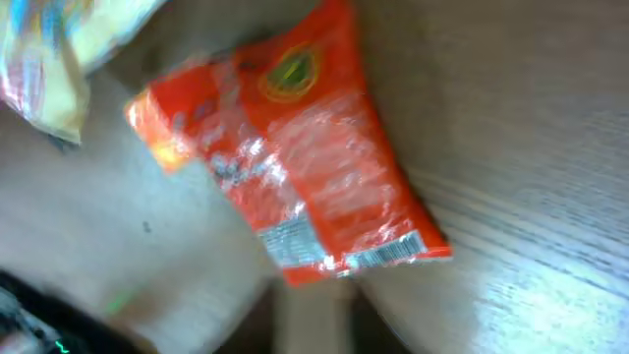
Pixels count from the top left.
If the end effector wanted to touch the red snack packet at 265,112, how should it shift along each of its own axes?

left by 2.4 centimeters / up by 3.3 centimeters / forward by 8.8 centimeters

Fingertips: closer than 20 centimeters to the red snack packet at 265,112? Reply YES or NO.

YES

